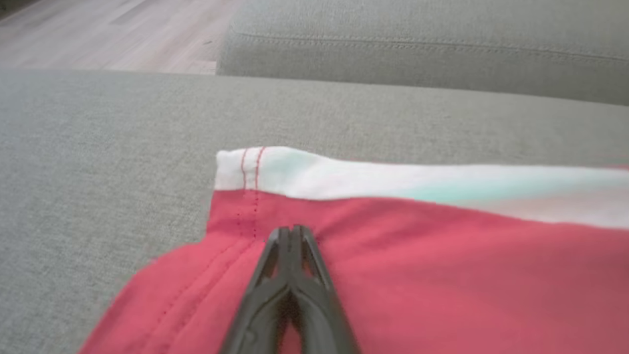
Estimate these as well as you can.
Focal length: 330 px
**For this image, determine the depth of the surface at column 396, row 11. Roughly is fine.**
~0.40 metres

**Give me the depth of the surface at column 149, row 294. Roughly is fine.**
~0.10 metres

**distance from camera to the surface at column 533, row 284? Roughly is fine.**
~0.10 metres

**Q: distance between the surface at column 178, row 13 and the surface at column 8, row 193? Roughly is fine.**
~1.60 metres

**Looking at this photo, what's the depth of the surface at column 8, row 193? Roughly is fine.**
~0.15 metres

